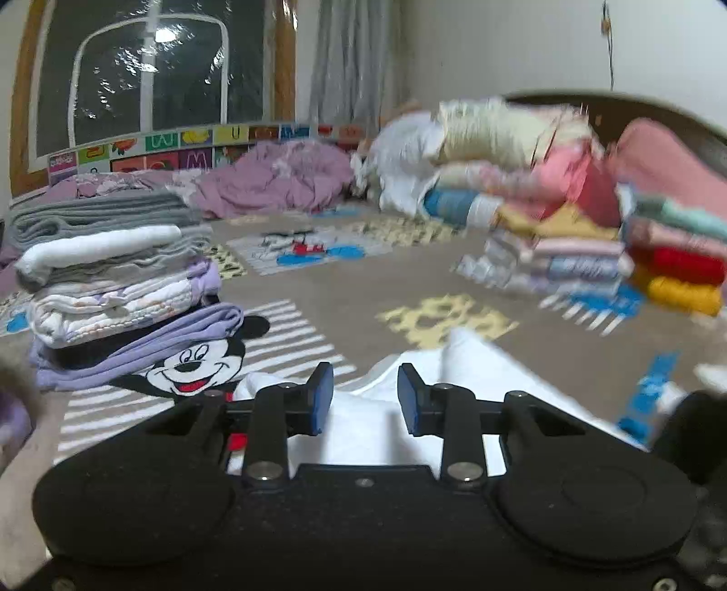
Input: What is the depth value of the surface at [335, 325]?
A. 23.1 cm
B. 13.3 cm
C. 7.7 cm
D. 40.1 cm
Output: D.
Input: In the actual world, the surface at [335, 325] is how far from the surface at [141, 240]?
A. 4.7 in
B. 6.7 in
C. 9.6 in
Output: C.
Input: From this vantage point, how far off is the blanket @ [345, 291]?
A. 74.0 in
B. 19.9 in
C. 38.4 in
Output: B.
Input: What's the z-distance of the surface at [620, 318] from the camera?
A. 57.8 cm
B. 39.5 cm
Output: B.
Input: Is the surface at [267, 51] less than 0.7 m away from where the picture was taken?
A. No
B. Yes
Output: A.
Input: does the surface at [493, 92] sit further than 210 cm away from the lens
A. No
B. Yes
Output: A.
